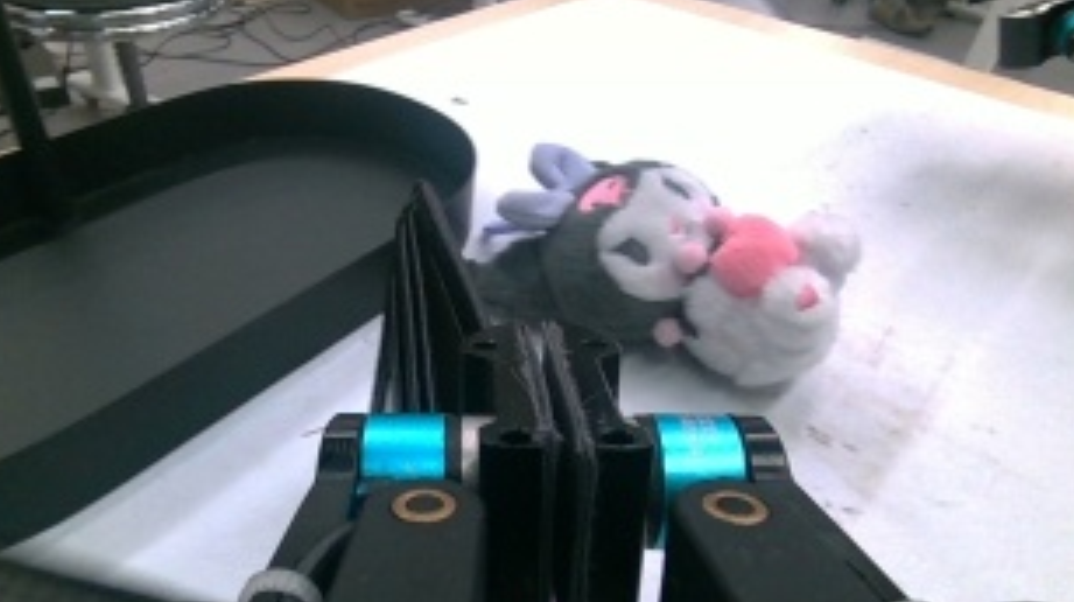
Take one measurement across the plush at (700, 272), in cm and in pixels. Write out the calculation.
Physical span ≈ 11.5 cm
Endpoints: (503, 214), (838, 314)
Span in pixels = √((838 - 503)² + (314 - 214)²) = 350 px
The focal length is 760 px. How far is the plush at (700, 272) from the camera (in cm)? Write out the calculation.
Depth = focal length × physical span / span in pixels = 760 × 11.5 / 350 = 25.0 cm
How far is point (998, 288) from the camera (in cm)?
31.9
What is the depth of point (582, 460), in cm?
8.1
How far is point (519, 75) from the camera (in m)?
0.472
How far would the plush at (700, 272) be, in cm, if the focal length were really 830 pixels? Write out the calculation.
Depth = focal length × physical span / span in pixels = 830 × 11.5 / 350 = 27.3 cm
